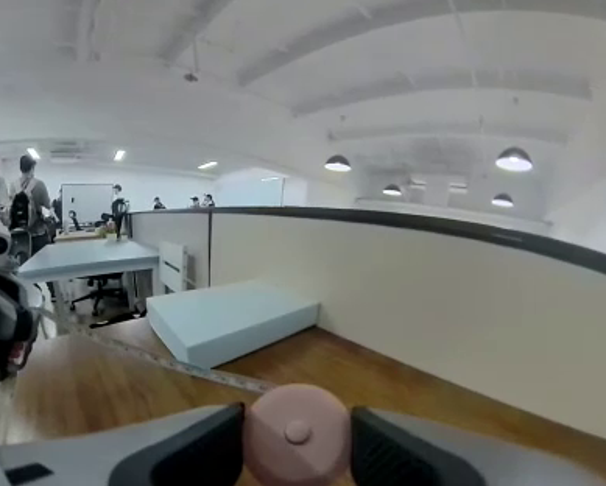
Question: Can you measure the pink case at 295,441 to pixel 472,387 in m? Round it.
Answer: 0.41 metres.

Question: Can you measure pixel 317,237 to pixel 387,267 in m? Round it.
Answer: 0.18 metres.

Question: Can you measure pixel 377,270 to pixel 123,133 in m? Round it.
Answer: 4.37 metres.

Question: Can you measure pixel 236,176 to pixel 119,310 in m? Round it.
Answer: 3.90 metres.

Question: Quick one: depth of the pink case at 295,441 in m? Round it.
Answer: 0.08 metres.

